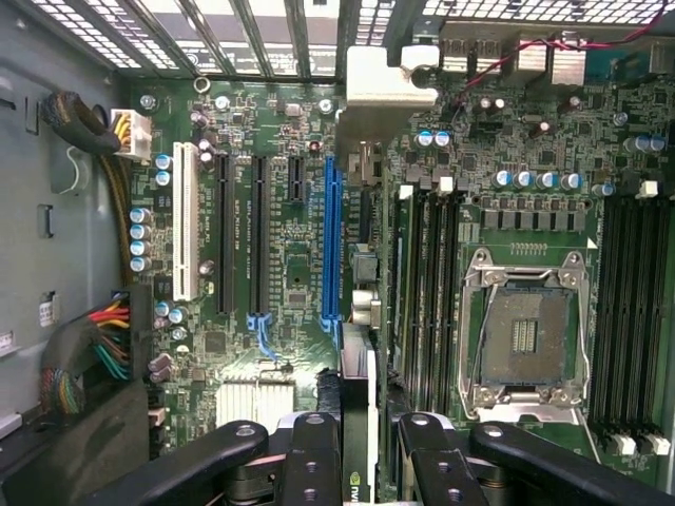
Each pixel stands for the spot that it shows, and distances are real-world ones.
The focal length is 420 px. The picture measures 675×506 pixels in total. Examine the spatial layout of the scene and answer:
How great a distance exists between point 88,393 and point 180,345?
0.191ft

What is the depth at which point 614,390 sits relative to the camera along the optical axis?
24.7 centimetres

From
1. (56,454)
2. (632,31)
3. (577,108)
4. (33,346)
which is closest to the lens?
(56,454)

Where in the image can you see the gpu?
(358, 416)

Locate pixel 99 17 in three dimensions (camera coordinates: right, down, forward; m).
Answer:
(-0.094, -0.096, 0.163)

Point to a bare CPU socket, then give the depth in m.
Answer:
[524, 337], 0.245 m

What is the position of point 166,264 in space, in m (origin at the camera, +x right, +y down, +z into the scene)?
(-0.098, 0.004, 0.238)

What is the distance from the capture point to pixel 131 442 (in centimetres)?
20.3

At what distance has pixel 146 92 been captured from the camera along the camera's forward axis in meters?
0.231

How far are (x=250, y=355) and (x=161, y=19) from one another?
174 mm

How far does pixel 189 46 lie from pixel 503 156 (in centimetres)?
17.6

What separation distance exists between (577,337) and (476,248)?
0.083 meters

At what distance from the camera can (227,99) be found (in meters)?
0.233

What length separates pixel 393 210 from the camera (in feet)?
0.783

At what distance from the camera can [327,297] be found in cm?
23.7

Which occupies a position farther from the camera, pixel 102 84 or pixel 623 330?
pixel 623 330

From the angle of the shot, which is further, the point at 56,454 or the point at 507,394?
the point at 507,394

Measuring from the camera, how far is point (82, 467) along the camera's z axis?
0.164m

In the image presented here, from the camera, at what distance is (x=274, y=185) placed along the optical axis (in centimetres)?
23.7
